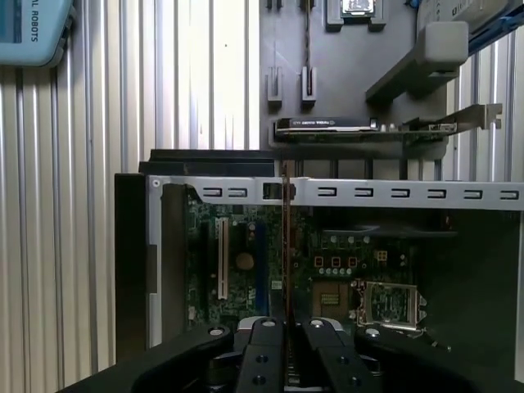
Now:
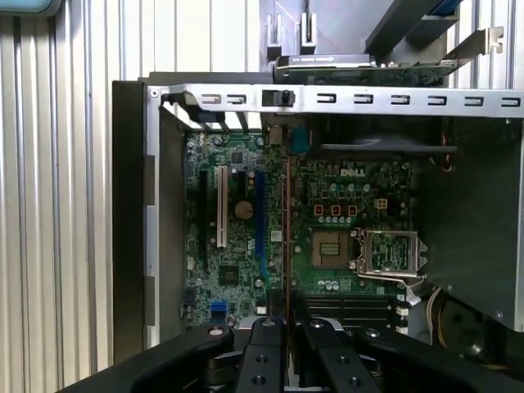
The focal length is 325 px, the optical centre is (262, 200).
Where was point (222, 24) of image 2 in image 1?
[223, 74]
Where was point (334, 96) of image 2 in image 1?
[335, 189]
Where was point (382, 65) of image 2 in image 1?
[383, 128]
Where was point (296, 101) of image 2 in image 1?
[297, 194]
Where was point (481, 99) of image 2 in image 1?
[480, 192]
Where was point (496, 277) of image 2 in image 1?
[495, 353]
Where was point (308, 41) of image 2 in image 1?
[308, 95]
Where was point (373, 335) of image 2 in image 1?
on the gripper
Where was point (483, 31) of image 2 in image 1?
[482, 106]
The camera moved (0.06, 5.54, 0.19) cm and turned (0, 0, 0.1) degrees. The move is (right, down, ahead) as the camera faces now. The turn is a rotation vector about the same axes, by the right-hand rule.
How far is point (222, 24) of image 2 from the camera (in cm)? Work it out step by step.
Same point in image 1: (223, 74)
Lens distortion: small
Corrected for the turn = (223, 74) rotated by (0, 0, -0.1) degrees = (223, 74)
Parallax in y = 74 - 24 = 50 px
Pixels from centre = 74 - 200 = -126 px
Depth = (focal length * move down - pixels from centre * move ahead) / parallax = (325 * 5.54 - (-126) * 0.19) / 50 = (1800.5 - (-23.94)) / 50 = 1824.44 / 50 = 36.5 cm
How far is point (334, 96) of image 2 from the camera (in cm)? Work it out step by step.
Same point in image 1: (335, 189)
Lens distortion: small
Corrected for the turn = (335, 189) rotated by (0, 0, -0.1) degrees = (335, 189)
Parallax in y = 189 - 96 = 93 px
Pixels from centre = 189 - 200 = -11 px
Depth = (focal length * move down - pixels from centre * move ahead) / parallax = (325 * 5.54 - (-11) * 0.19) / 93 = (1800.5 - (-2.09)) / 93 = 1802.59 / 93 = 19.4 cm
